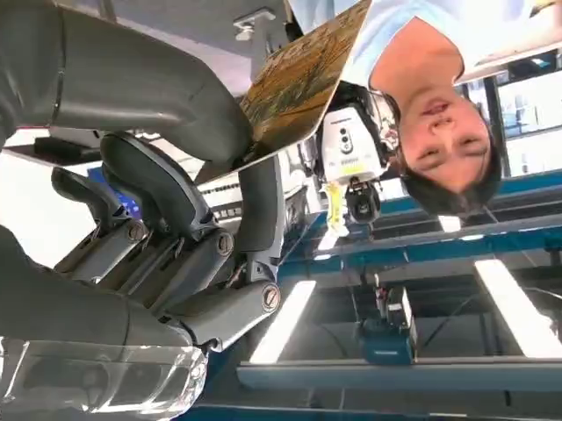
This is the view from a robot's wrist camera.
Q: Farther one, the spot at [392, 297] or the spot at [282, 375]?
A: Of the spot at [392, 297] and the spot at [282, 375], the camera is farther from the spot at [282, 375].
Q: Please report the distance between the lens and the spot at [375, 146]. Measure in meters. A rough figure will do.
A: From the lens, the spot at [375, 146] is about 1.9 m away.
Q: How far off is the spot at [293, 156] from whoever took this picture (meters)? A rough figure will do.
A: Measured from the camera, the spot at [293, 156] is 2.1 m away.
